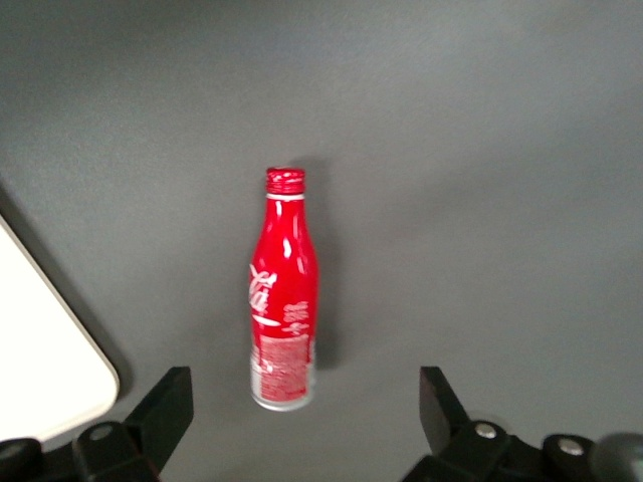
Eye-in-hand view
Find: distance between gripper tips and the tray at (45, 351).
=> 28.3 cm
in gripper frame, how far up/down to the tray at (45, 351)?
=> 6.0 cm down
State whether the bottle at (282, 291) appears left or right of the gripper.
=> left
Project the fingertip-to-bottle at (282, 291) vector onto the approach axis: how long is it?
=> 11.6 cm
